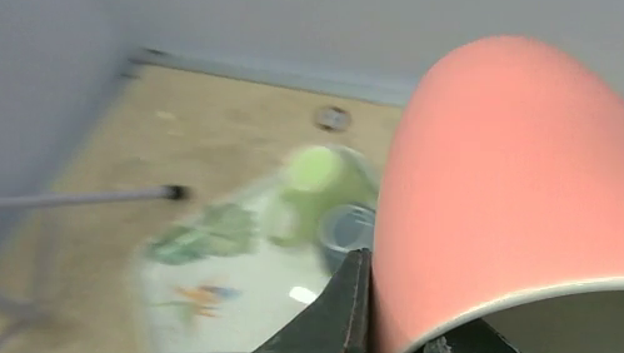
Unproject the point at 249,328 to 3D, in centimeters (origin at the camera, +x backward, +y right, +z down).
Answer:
(-58.2, -6.4, 16.0)

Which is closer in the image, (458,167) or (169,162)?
(458,167)

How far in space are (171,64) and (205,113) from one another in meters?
0.134

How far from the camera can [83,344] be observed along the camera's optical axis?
64.8 centimetres

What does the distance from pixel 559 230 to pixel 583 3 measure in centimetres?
50.2

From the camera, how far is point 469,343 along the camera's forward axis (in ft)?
0.268

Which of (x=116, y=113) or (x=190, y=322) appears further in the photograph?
(x=116, y=113)

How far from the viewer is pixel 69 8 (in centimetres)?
85.5

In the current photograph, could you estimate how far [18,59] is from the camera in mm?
809

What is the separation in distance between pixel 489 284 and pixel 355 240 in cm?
38.8

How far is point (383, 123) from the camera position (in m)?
0.683

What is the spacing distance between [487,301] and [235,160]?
2.160 feet

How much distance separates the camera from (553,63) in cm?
12.1

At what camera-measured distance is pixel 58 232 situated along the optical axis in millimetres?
755

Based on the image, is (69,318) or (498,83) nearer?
(498,83)

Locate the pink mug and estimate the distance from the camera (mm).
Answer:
[542, 185], 90 mm

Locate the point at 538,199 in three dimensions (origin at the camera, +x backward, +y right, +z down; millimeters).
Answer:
(-88, 39, 4)

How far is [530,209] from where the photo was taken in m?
0.087
